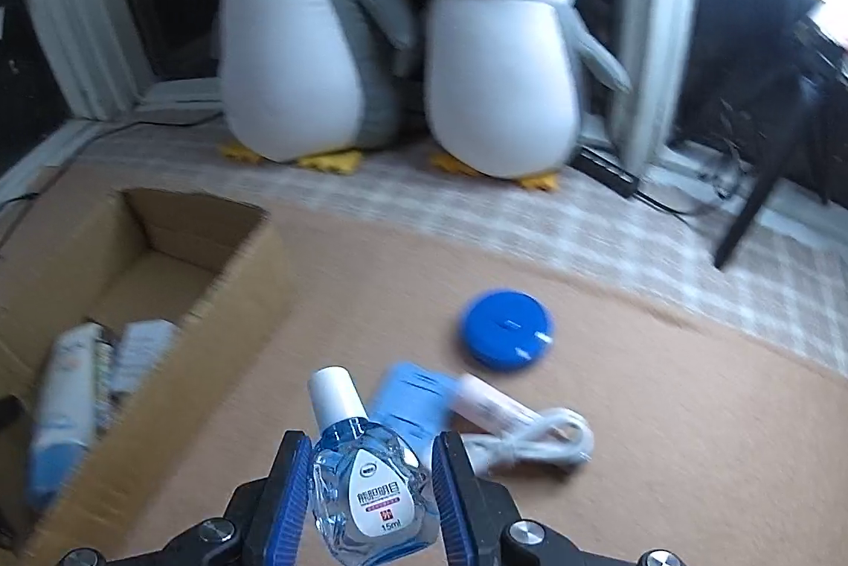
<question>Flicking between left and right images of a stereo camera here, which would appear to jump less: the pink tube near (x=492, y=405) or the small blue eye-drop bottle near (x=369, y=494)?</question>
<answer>the pink tube</answer>
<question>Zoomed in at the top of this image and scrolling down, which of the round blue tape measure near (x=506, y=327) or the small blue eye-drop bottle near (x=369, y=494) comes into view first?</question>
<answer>the round blue tape measure</answer>
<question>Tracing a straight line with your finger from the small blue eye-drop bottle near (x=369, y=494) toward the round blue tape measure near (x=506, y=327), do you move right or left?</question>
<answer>right</answer>
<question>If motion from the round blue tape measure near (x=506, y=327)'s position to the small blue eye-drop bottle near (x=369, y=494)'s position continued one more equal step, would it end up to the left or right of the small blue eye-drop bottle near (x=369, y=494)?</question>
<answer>left</answer>
